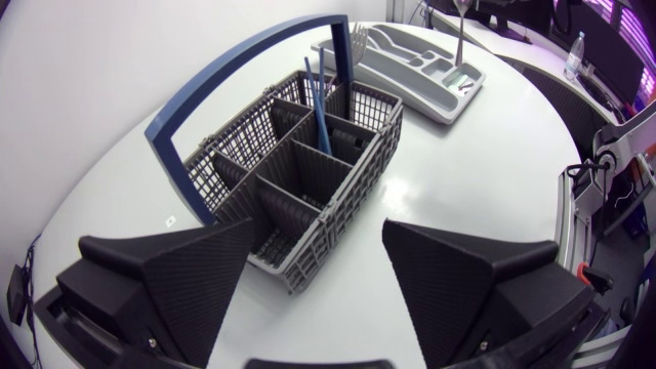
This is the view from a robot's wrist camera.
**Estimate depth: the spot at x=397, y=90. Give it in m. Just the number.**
0.393

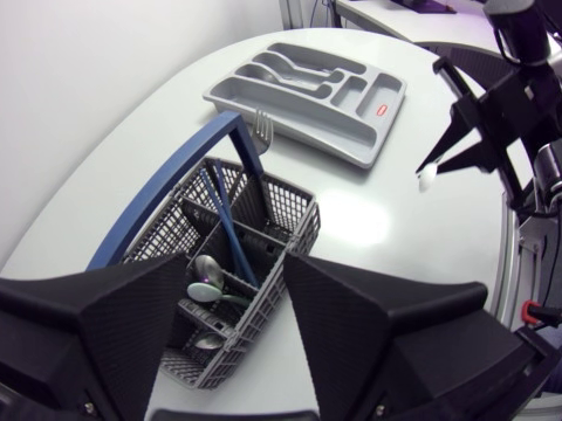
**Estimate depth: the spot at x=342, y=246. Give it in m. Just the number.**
0.360

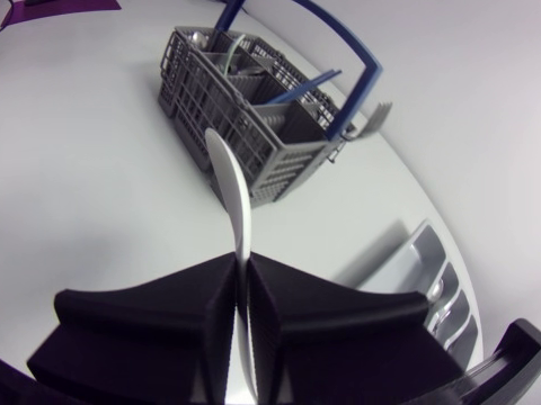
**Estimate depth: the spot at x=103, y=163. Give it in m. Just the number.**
0.235

